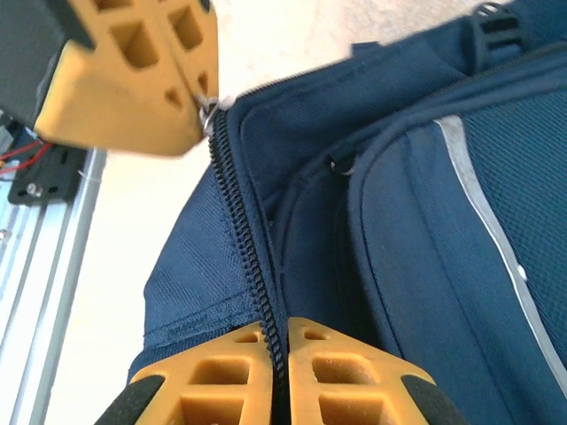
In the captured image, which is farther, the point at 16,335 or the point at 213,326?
the point at 16,335

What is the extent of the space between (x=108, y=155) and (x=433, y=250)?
1.021 feet

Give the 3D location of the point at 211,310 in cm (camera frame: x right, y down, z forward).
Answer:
(-2.1, 3.0, 10.3)

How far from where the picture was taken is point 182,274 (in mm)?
112

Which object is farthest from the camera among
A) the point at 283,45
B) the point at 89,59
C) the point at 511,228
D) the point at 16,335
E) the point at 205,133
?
the point at 283,45

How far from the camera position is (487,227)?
0.434 ft

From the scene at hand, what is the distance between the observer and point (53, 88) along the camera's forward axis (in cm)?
7.7

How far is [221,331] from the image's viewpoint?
0.10m

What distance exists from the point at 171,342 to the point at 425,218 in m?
0.10

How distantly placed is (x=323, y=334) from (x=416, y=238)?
72 mm

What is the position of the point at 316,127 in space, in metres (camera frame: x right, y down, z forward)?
(0.013, -0.029, 0.124)

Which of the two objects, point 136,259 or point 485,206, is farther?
point 136,259

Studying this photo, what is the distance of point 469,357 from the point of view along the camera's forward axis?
12.6cm

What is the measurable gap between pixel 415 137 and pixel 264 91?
0.07m

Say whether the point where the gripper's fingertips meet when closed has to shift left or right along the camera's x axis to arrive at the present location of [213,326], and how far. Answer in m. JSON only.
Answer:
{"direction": "left", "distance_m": 0.021}

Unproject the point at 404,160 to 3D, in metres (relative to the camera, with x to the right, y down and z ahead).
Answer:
(0.050, -0.020, 0.142)

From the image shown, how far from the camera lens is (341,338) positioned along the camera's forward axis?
79mm

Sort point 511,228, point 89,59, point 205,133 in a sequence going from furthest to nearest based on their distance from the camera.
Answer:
point 511,228 > point 205,133 > point 89,59

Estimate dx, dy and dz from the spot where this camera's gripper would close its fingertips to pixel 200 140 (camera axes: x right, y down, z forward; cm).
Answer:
(-2.4, -5.4, 0.8)

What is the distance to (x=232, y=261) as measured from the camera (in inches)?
3.99

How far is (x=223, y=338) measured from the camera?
0.08 metres

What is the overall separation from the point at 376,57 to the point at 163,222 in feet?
0.73

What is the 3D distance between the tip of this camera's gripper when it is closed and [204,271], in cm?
3.2

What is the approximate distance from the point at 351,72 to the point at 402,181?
4.7 cm

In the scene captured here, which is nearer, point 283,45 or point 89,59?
point 89,59

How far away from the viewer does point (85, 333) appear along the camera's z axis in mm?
269

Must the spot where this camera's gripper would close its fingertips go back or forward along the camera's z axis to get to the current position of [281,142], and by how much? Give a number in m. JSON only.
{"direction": "forward", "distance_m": 0.022}
